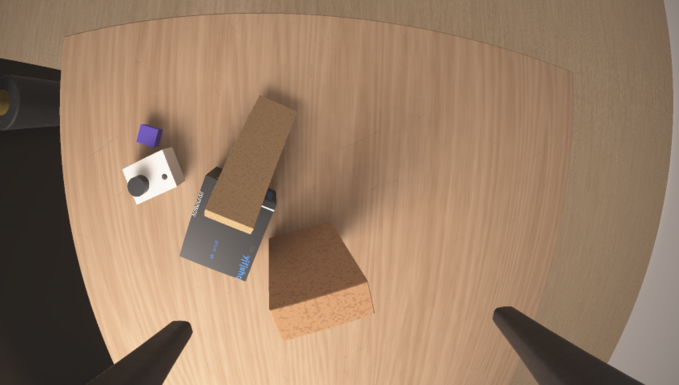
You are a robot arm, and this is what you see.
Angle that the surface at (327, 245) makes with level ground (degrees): 90
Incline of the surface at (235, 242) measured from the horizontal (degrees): 0
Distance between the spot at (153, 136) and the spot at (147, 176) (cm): 5
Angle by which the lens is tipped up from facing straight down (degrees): 18
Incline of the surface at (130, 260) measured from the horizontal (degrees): 0
